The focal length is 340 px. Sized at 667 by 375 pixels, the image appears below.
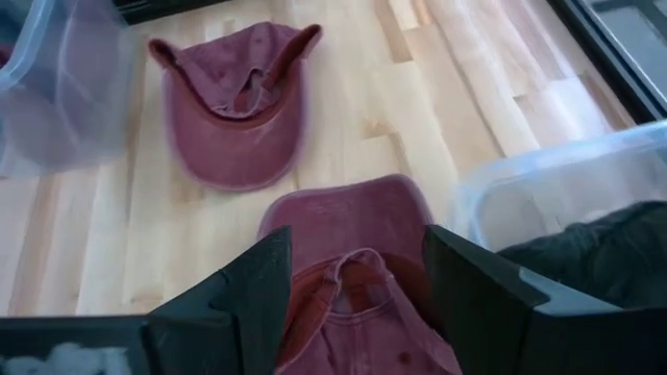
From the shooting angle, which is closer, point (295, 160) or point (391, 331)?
point (391, 331)

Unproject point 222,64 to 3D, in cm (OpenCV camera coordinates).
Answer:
(-13.9, -15.9, 43.4)

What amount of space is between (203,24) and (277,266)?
20.36 inches

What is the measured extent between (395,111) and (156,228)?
0.290 m

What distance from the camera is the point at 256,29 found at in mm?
427

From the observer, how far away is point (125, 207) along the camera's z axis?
1.235 feet

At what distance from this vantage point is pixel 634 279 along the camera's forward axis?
0.697 ft

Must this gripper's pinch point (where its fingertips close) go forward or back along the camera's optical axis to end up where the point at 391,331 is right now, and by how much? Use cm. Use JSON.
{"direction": "forward", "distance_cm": 16.8}

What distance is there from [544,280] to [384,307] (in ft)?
0.762

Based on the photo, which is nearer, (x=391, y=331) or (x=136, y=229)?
(x=391, y=331)

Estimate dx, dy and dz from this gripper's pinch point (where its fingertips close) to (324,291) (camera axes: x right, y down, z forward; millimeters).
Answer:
(-15, 68, 173)

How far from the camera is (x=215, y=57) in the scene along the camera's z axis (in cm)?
43.2

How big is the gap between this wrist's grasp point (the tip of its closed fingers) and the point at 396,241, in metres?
0.190

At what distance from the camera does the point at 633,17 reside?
14.78 inches

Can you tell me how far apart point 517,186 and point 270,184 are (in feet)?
0.792

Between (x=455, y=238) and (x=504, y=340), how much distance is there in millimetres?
32

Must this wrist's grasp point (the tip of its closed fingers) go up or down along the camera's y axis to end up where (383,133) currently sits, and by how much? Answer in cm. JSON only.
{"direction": "up", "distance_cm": 7.7}

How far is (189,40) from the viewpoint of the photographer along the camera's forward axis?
486 mm

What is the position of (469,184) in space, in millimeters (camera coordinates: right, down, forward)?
(73, -1, 178)

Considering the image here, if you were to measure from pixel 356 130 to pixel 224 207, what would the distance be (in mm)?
167

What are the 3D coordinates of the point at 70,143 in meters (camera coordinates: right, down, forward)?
(-0.287, -0.049, 0.369)

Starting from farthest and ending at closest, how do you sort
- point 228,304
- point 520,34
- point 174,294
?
point 520,34
point 174,294
point 228,304

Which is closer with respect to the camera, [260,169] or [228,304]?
[228,304]

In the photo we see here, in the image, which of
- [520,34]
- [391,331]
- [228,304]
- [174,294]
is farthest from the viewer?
[520,34]

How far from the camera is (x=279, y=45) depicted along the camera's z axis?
413mm

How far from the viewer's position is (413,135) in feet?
1.196

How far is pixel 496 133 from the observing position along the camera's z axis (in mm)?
352
